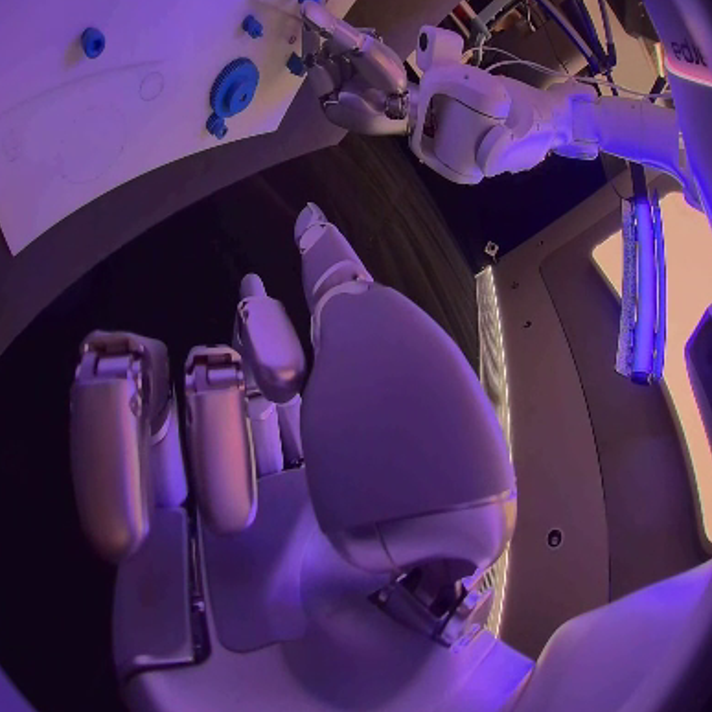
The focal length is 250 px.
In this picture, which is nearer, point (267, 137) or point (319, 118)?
point (267, 137)

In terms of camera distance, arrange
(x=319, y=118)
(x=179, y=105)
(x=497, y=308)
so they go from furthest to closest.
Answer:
(x=497, y=308) > (x=319, y=118) > (x=179, y=105)

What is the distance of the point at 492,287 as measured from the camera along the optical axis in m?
2.27

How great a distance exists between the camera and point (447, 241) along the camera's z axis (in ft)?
7.14

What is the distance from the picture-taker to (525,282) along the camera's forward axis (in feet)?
6.48

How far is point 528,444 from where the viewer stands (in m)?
1.23

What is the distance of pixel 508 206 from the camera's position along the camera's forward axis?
219.8cm

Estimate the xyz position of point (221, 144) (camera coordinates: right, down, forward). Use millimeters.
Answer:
(-178, -230, 252)

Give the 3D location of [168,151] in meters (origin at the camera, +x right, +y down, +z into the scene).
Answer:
(-0.194, -0.170, 0.173)

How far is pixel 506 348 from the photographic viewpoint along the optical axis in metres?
1.73

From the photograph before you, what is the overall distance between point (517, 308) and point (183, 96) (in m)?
2.33

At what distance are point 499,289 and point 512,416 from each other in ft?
3.93

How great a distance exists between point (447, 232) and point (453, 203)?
28.3 centimetres

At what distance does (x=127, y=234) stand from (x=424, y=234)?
1.81 metres

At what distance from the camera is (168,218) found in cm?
26.5

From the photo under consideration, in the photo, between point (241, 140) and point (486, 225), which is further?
point (486, 225)

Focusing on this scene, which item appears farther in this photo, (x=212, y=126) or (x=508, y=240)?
(x=508, y=240)

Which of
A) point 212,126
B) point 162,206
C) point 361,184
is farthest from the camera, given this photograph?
point 361,184

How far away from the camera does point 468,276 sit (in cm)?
231.9

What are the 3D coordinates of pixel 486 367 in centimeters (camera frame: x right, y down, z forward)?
(99.6, 8.4, 177.0)

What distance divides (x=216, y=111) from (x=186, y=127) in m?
0.04

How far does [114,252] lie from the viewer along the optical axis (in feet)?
0.66

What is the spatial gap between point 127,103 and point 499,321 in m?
2.33
